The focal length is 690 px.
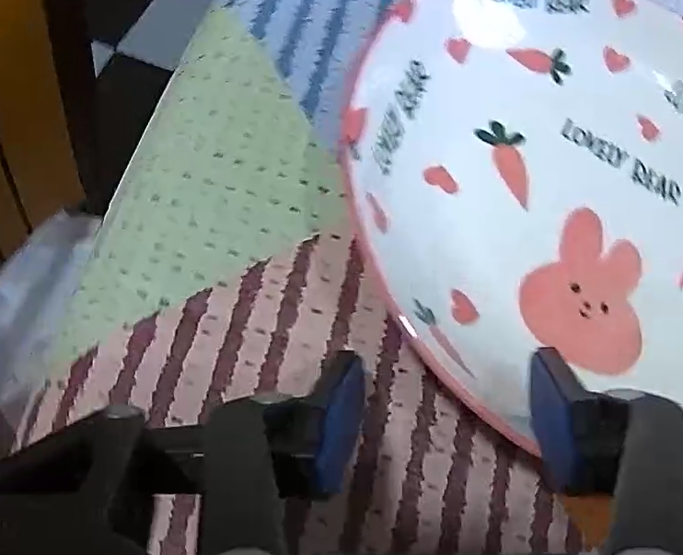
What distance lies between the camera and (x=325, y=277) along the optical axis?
194 mm

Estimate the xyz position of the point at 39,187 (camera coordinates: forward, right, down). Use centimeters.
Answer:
(43.6, -20.8, -5.6)

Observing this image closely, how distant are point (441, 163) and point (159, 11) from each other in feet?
3.817

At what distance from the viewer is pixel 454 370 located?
0.155 meters

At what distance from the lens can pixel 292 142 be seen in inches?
8.38

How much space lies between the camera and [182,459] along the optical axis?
98 millimetres

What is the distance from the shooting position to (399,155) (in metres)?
0.199

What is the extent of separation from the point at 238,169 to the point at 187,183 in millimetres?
16

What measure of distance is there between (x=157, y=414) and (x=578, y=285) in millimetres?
127

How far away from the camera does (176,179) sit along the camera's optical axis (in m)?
0.198

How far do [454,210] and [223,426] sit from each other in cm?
12.3

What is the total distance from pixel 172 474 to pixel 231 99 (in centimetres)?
14.7

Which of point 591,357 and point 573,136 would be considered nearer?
point 591,357

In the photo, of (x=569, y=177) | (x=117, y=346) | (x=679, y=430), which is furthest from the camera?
(x=569, y=177)

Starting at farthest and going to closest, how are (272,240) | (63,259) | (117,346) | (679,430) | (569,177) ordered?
(63,259)
(569,177)
(272,240)
(117,346)
(679,430)

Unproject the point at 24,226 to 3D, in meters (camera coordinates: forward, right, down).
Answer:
(0.443, -0.222, -0.030)

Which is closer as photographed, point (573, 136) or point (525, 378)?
point (525, 378)

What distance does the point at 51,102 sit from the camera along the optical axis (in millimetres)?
402

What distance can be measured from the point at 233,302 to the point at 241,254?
15mm

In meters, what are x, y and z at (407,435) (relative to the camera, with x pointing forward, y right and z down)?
(0.177, 0.017, 0.042)

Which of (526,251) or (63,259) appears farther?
(63,259)

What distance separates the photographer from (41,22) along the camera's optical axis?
35.4cm

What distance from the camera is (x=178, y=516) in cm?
15.6
